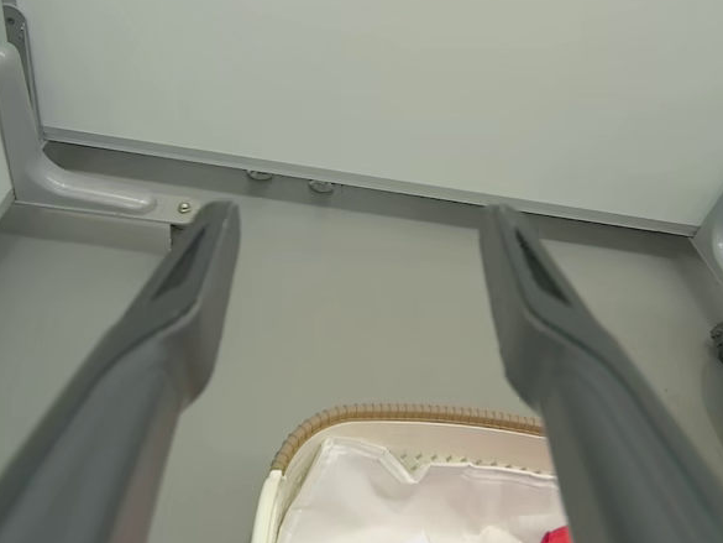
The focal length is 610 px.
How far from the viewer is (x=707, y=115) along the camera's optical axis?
765 mm

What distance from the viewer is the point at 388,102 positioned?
73.5 cm

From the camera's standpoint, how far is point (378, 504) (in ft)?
1.68

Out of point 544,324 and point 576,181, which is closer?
point 544,324

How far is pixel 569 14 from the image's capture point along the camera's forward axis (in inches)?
26.16

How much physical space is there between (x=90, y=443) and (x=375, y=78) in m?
0.69

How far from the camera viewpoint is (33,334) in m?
0.64

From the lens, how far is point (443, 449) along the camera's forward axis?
1.688 feet

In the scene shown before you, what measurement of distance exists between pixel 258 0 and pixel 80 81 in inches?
9.78

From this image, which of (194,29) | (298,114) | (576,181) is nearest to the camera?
(194,29)

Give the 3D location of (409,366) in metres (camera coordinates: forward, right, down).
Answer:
(0.708, 0.056, 0.106)

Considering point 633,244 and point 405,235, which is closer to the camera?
point 405,235

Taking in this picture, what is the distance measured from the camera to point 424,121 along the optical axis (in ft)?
2.49

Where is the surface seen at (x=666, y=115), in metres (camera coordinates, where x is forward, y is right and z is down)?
(0.763, 0.396, -0.202)

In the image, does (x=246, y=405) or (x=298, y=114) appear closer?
(x=246, y=405)

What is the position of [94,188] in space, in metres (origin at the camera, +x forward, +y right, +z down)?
(0.675, -0.305, -0.095)

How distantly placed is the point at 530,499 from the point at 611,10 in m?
0.53

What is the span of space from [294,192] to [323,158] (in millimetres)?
105

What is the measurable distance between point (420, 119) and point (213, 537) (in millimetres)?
514

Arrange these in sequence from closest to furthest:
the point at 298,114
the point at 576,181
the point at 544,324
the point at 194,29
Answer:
1. the point at 544,324
2. the point at 194,29
3. the point at 298,114
4. the point at 576,181

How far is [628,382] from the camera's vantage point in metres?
0.08

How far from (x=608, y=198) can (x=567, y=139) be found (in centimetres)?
12.6

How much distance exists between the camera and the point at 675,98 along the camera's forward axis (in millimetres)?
746
